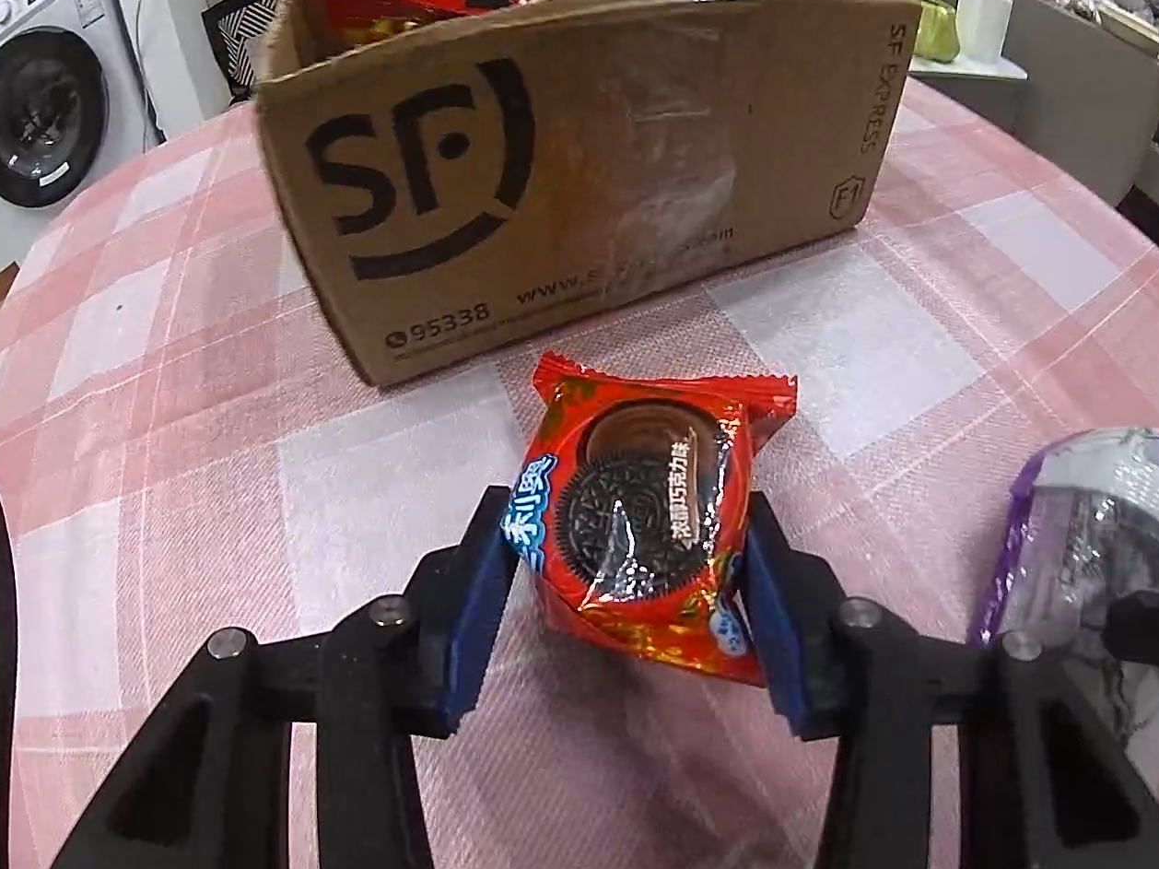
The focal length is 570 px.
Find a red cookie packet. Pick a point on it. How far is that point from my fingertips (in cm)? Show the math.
Where the fingertips would meet: at (624, 506), depth: about 13.1 cm
Red cookie packet: at (656, 516), depth: about 10.9 cm
Forward = object depth - fingertip depth = 10.9 - 13.1 = -2.2 cm
Right of the fingertips: about 0.6 cm
Down from the fingertips: about -0.4 cm
Distance = sqrt(forward^2 + right^2 + down^2) = sqrt((-2.2)^2 + 0.6^2 + (-0.4)^2) = 2.3 cm
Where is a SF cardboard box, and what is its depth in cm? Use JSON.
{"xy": [568, 146], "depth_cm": 15.6}
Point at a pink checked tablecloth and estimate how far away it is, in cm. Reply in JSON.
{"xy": [180, 424], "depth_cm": 20.2}
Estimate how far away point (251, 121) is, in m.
0.411
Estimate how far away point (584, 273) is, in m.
0.196
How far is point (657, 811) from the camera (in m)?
0.112
